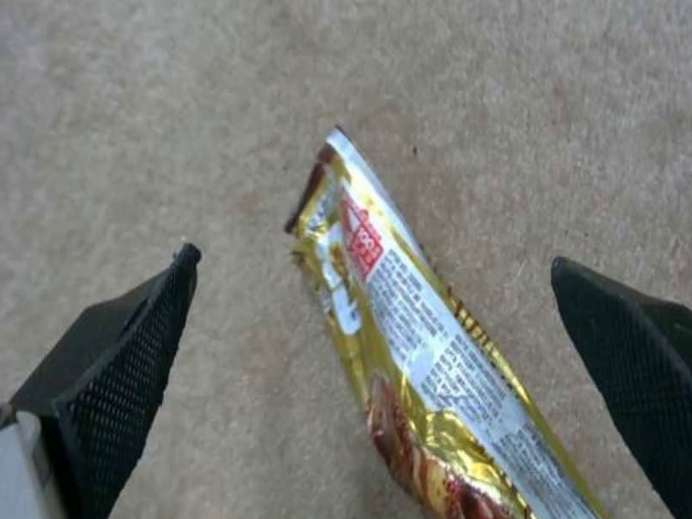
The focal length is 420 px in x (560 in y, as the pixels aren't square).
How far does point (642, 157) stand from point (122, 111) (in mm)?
282

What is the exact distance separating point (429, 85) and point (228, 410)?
0.547 ft

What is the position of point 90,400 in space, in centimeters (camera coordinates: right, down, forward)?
(-4.8, 2.0, 7.7)

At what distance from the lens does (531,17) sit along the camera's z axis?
218 millimetres

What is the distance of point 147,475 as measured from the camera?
0.698 ft

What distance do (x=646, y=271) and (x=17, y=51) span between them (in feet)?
1.20

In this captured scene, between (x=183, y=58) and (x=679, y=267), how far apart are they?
0.28m

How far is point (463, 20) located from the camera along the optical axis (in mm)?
223

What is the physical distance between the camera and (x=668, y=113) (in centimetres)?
20.5

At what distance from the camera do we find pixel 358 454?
0.20 m

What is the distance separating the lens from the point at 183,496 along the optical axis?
209mm

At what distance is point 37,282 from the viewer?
9.19 inches

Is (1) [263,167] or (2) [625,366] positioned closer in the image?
(2) [625,366]

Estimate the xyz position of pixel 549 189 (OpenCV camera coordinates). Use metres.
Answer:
(0.103, -0.027, 0.208)

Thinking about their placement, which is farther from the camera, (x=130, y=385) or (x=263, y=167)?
(x=263, y=167)

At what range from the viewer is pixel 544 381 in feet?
0.65
